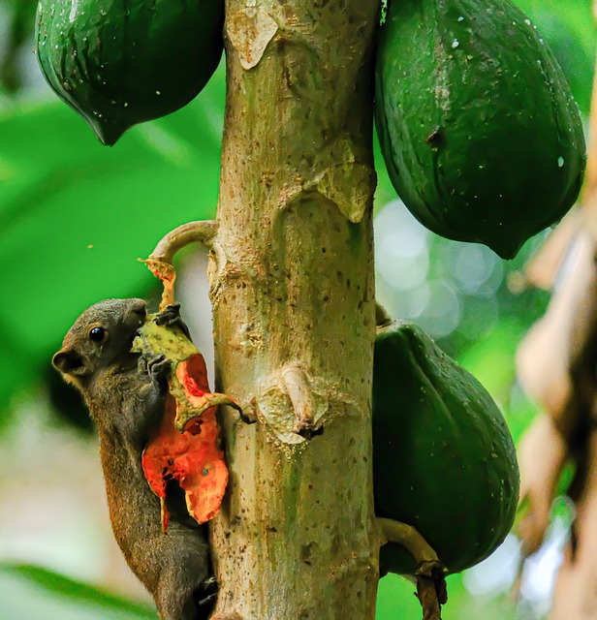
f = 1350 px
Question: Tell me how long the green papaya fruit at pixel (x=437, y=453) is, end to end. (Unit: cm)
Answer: Approx. 11.6 cm.

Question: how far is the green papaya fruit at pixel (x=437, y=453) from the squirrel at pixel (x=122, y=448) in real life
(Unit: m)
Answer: Approx. 0.182 m.

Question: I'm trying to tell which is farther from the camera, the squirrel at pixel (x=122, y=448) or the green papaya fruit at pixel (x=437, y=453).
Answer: The squirrel.

